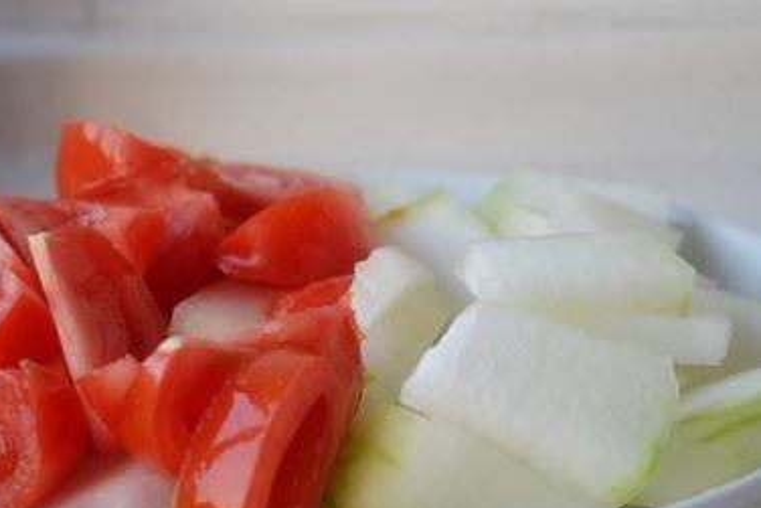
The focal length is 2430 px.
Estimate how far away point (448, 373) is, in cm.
46.1
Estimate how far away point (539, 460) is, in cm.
45.8
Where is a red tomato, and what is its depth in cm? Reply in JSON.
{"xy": [260, 464], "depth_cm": 43.5}
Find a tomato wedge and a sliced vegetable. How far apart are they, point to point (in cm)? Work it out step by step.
Tomato wedge: pixel (96, 308), depth ≈ 48.3 cm
Sliced vegetable: pixel (446, 486), depth ≈ 44.7 cm
Difference across the image ≈ 7.5 cm
Depth difference = 48.3 - 44.7 = 3.6 cm
Straight-line distance = √(difference across the image² + depth difference²) = √(7.5² + 3.6²) = 8.3 cm
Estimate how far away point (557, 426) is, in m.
0.46
